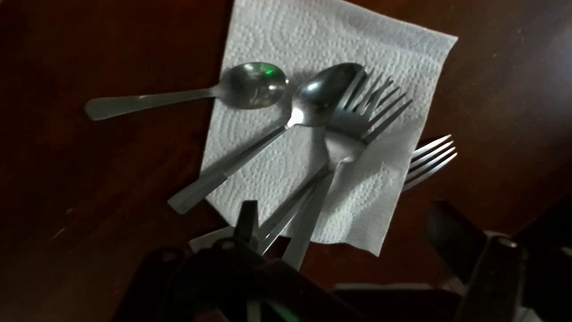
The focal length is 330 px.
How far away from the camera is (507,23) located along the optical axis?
221 mm

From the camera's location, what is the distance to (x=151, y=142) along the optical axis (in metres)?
0.22

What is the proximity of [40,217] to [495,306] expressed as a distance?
266 mm

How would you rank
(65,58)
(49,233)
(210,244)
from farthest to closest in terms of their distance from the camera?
(49,233)
(65,58)
(210,244)

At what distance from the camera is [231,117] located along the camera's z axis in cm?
21.8

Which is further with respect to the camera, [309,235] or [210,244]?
[309,235]

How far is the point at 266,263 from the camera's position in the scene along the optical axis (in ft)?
0.30

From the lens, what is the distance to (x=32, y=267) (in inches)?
9.25

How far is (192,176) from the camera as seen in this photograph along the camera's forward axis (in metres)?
0.23

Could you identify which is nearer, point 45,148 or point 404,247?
point 45,148

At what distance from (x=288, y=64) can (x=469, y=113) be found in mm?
134

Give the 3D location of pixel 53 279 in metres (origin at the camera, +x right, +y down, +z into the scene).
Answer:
(-0.170, 0.084, 0.239)

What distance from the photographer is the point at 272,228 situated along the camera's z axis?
0.24 m

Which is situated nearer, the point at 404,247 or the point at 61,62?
the point at 61,62

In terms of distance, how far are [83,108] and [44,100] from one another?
0.02 metres

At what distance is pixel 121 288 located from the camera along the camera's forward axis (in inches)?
9.69

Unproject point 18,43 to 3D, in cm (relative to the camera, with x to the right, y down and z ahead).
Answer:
(-16.3, -7.3, 19.9)

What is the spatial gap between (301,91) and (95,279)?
203 millimetres

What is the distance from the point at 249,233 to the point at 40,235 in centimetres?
19.7

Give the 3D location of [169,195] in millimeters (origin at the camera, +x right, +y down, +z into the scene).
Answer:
(-83, 23, 230)

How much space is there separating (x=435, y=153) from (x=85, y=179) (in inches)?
9.65

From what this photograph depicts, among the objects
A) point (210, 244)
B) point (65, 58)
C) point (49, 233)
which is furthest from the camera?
point (49, 233)

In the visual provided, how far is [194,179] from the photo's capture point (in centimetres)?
22.9
